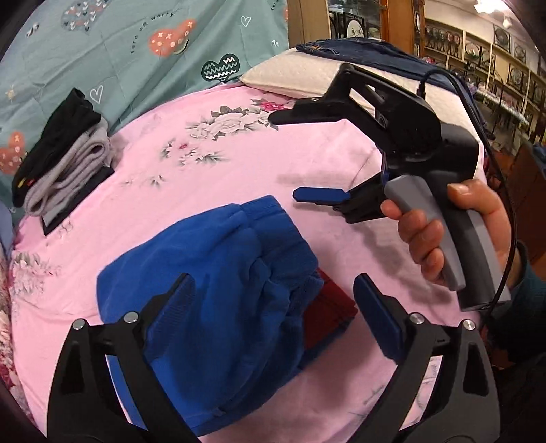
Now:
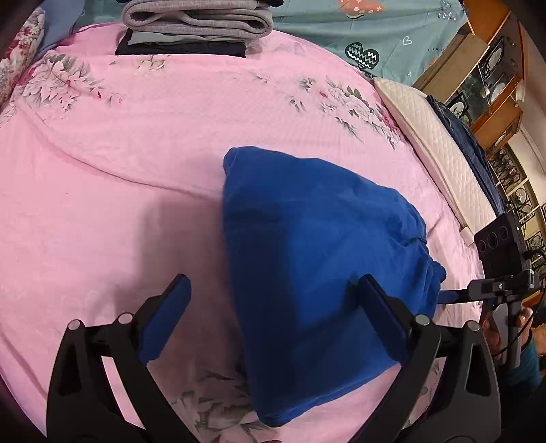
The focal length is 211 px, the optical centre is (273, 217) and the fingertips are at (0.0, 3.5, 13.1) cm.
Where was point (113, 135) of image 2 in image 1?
[66, 295]
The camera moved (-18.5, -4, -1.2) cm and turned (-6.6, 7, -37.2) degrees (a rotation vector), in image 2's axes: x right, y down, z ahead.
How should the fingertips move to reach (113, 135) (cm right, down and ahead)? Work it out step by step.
Same point in image 1: (66, 295)
Lens distortion: too large to triangulate
Depth by eye ≈ 15.8 cm
Right of the camera ≈ -16.6 cm
Down from the camera ≈ -8.5 cm
From the fingertips = (right, down, depth) - fingertips = (-16.6, -8.5, 15.8) - (0.0, 3.5, 13.1) = (-16.6, -12.0, 2.7) cm
Would the fingertips close on that exact spot? no
